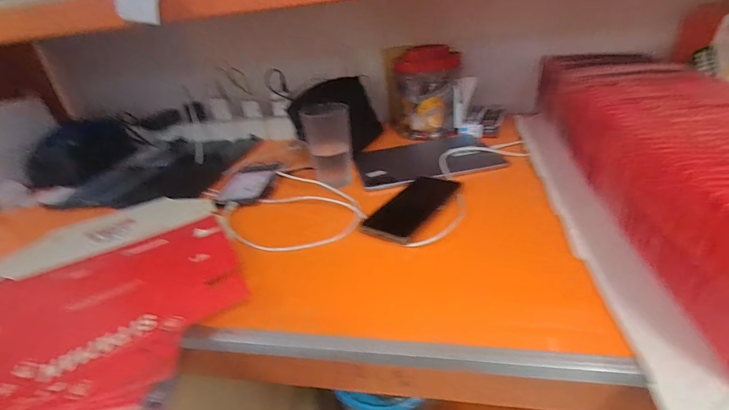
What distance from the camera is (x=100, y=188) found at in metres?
0.779

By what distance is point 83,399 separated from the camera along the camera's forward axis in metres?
0.294

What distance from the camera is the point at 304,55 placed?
0.859m

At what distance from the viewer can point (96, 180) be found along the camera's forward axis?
77.4cm

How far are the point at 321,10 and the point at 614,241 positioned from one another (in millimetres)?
744

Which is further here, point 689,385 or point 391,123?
point 391,123

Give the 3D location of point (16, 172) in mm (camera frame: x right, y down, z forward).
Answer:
(-726, -68, 772)

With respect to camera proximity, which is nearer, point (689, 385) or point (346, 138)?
point (689, 385)

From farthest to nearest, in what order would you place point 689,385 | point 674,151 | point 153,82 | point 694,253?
point 153,82
point 674,151
point 694,253
point 689,385

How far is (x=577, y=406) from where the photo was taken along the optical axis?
30.9 cm

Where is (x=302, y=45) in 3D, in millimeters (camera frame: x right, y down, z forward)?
(-141, -366, 848)

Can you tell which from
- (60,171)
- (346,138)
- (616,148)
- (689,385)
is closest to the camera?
(689,385)

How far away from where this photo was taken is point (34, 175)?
78.6cm

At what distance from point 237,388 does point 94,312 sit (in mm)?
424

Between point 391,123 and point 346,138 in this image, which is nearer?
point 346,138

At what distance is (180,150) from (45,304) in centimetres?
57.9

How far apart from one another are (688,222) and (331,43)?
2.561 ft

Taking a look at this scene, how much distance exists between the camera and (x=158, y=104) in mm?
1133

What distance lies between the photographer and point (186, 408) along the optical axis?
79.9 centimetres

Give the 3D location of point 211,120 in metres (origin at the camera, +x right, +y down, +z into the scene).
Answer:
(-0.390, -0.216, 0.943)

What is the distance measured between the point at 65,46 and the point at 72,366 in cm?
92.9

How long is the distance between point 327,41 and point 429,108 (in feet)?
1.029

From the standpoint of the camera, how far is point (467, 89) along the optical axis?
2.453 ft
